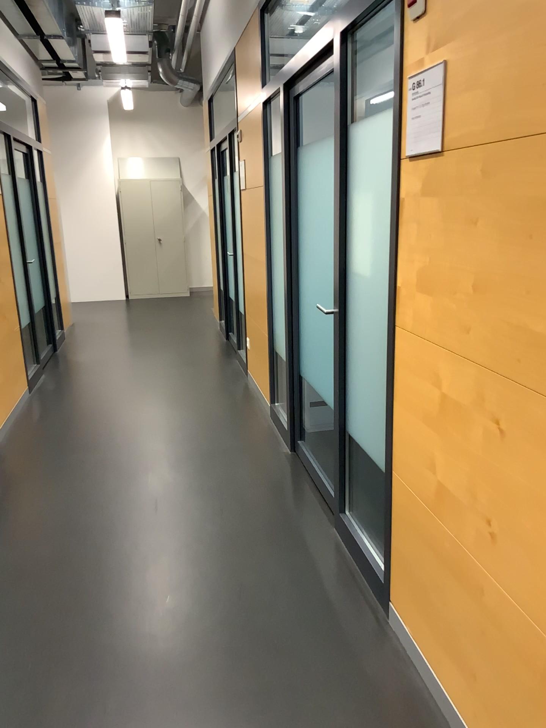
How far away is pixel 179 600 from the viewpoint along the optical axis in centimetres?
231

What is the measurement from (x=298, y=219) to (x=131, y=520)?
1.76 metres

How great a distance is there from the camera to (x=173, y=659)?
79.1 inches

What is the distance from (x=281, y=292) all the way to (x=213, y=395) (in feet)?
5.15

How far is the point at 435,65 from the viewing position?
5.03ft

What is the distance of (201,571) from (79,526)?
2.41 feet

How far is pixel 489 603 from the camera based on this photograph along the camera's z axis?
1454 mm

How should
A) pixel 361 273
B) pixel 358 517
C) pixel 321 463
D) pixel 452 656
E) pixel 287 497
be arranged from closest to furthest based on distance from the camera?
pixel 452 656 → pixel 361 273 → pixel 358 517 → pixel 287 497 → pixel 321 463

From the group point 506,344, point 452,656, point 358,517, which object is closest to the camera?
point 506,344

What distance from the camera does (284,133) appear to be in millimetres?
3195

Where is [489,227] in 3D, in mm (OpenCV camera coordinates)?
(480, -284, 1334)

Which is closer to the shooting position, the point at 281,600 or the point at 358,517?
the point at 281,600

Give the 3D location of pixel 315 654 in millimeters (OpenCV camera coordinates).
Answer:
(147, 996, 2018)

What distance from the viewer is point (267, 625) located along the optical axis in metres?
2.16

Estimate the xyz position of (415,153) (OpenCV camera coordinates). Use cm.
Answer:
(40, -56, 167)

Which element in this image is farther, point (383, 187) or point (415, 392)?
point (383, 187)

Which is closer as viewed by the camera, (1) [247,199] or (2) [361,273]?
(2) [361,273]

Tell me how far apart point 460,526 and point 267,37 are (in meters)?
3.82

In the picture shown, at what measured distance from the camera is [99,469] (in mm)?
3480

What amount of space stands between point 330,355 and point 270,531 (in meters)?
0.87

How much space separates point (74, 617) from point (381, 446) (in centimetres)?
130

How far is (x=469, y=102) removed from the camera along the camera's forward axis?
4.54 feet

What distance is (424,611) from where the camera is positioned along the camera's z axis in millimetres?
1851
